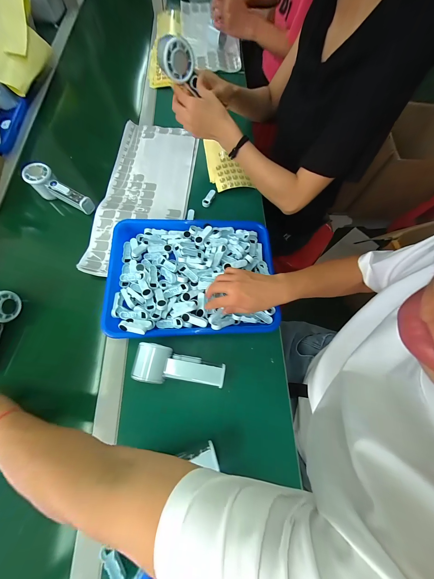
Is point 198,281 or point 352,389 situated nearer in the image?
point 352,389

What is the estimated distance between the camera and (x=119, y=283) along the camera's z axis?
41.3cm

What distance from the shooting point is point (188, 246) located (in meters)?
0.443

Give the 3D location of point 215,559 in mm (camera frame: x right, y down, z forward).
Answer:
(-1, 158, 121)

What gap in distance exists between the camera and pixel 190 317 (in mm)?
389

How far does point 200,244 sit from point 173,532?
0.401 m

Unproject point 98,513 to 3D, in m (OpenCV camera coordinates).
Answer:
(-0.097, 0.183, 0.170)

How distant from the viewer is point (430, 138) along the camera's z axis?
3.373ft

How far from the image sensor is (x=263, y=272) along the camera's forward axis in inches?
17.16

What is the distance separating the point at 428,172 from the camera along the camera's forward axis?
3.684ft

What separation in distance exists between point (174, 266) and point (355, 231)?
146.5 centimetres

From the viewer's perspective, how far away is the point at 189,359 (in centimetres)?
36.3

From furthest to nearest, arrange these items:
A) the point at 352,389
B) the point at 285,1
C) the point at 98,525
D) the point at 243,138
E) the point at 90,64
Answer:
the point at 90,64 → the point at 285,1 → the point at 243,138 → the point at 352,389 → the point at 98,525

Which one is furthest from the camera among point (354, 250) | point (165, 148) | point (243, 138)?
point (354, 250)

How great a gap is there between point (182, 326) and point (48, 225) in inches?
23.53

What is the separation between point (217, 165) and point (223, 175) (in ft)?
0.130

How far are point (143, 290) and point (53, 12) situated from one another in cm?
104.7

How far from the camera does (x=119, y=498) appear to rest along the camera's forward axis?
17.7 centimetres

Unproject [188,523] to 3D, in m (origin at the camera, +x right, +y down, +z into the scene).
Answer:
(-0.018, 0.155, 0.137)

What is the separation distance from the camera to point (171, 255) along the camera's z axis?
0.449 metres

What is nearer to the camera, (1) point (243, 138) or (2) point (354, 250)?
(1) point (243, 138)

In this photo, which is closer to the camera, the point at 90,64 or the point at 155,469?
the point at 155,469

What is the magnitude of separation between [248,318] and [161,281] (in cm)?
18.7
